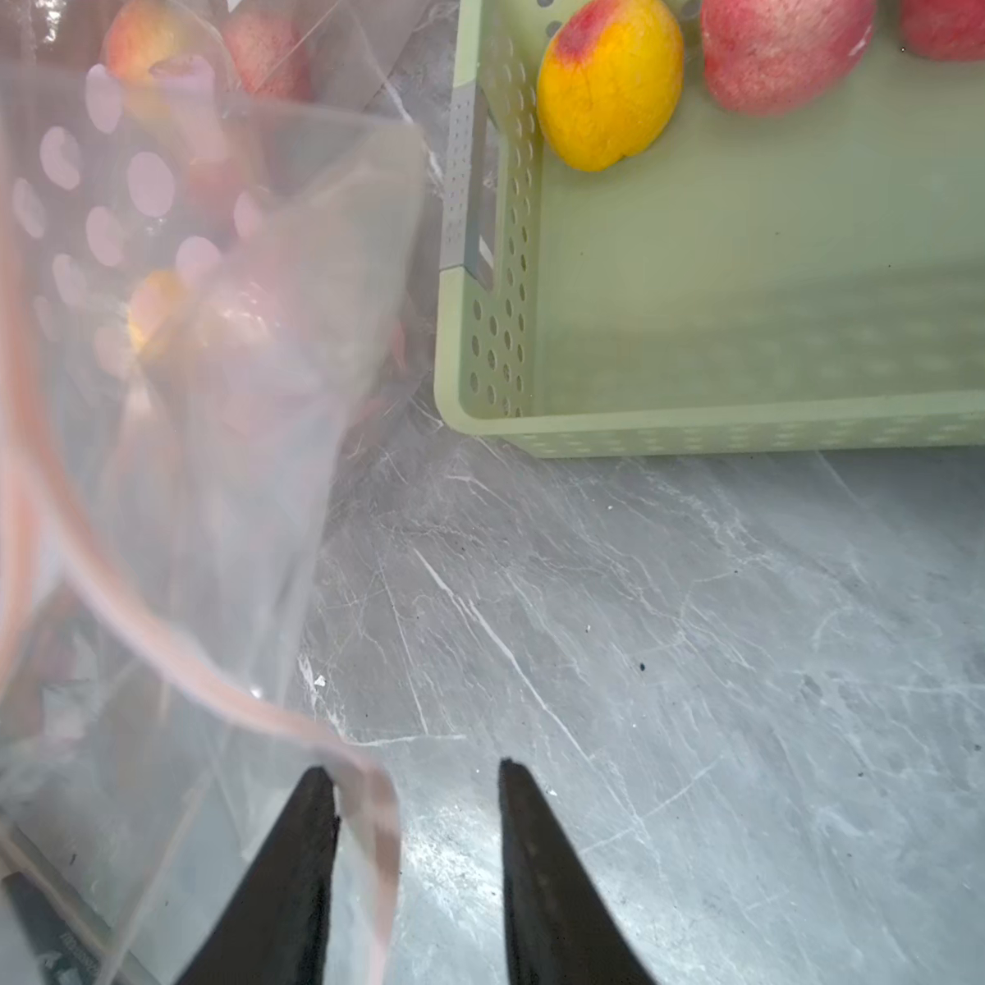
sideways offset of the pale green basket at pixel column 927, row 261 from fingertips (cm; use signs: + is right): +19.4
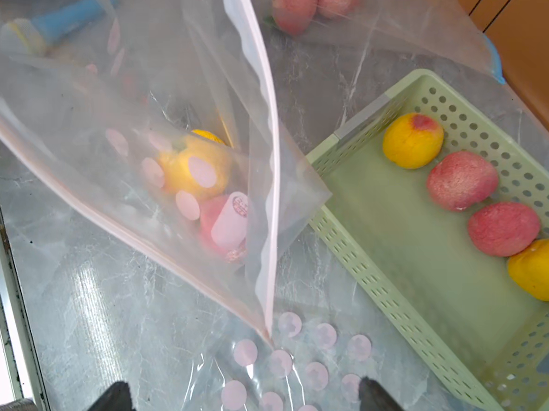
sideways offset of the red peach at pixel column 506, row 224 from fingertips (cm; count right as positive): +28.0
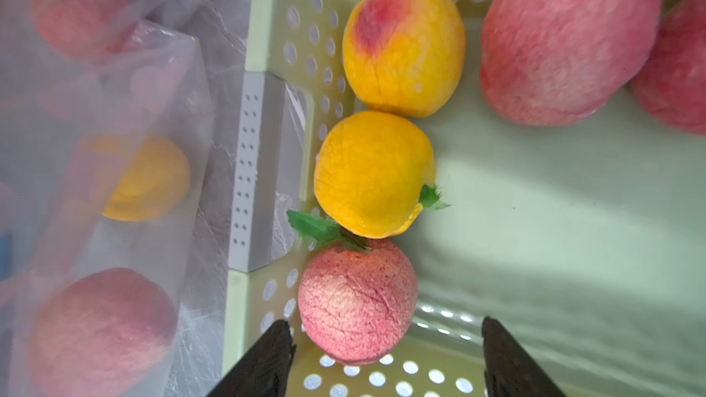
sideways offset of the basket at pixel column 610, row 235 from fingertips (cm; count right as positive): +11.6
